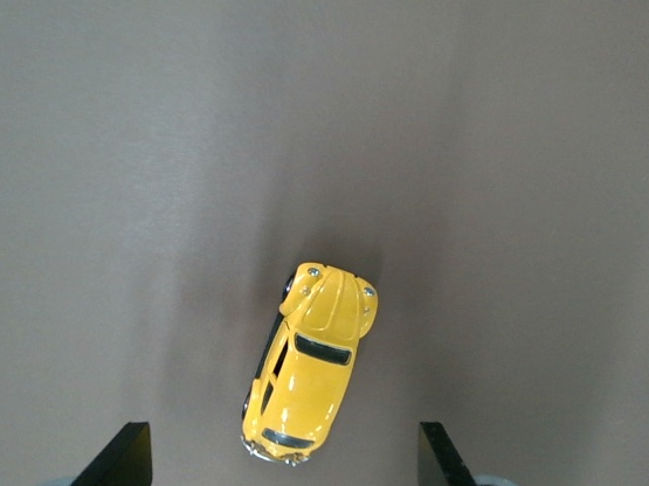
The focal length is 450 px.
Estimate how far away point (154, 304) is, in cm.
23.8
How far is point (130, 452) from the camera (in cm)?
13.4
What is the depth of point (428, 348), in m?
0.261
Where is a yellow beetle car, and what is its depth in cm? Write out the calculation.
Pixel: (328, 305)
Edge pixels: (274, 460), (340, 270)
Apparent size = sqrt((340 - 274)**2 + (460 - 270)**2) = 201 px
Actual size ~ 10.6 cm
Depth = focal length * actual size / apparent size = 450 * 10.6 / 201 = 23.7 cm
